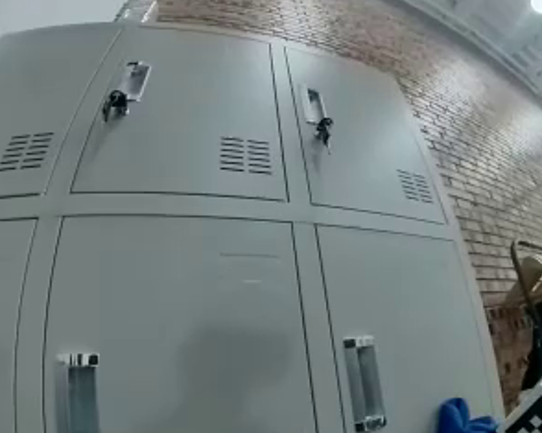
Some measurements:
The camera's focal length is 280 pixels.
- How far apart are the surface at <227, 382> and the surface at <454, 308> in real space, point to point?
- 336 mm
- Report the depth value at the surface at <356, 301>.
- 307 mm
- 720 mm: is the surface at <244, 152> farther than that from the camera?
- no
